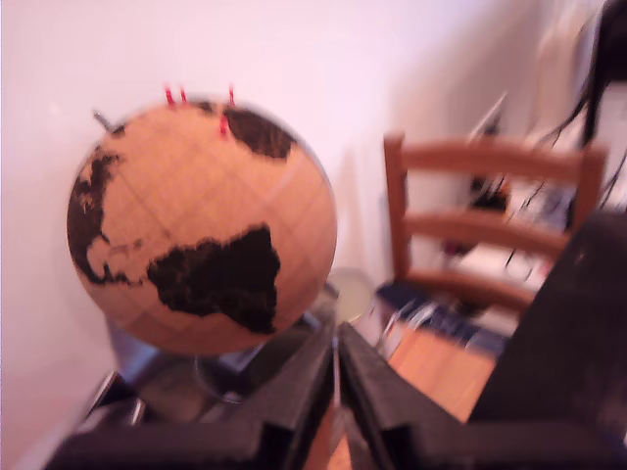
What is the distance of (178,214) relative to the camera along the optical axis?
31.9 centimetres

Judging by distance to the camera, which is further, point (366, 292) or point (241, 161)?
point (366, 292)

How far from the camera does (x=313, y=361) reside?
104mm

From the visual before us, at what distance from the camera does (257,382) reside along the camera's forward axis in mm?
496

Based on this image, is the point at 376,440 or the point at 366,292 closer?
the point at 376,440

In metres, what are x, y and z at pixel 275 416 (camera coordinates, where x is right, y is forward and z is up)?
(-0.007, 0.081, -0.034)

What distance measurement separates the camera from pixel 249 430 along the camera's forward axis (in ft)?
0.189

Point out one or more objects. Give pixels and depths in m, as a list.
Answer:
- cork globe (200, 226): 0.322 m

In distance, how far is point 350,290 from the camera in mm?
563

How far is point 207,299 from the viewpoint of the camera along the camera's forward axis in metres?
0.343

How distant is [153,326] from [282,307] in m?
0.106

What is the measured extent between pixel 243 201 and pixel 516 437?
0.942 ft

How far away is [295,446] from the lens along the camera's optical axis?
7.6 centimetres

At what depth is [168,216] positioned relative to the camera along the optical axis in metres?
0.319

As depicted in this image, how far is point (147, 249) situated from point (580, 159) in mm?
575

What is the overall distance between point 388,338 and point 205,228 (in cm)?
36.7

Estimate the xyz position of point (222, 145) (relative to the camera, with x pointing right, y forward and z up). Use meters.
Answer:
(-0.069, 0.328, 0.065)

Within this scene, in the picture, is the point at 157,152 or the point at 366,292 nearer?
the point at 157,152
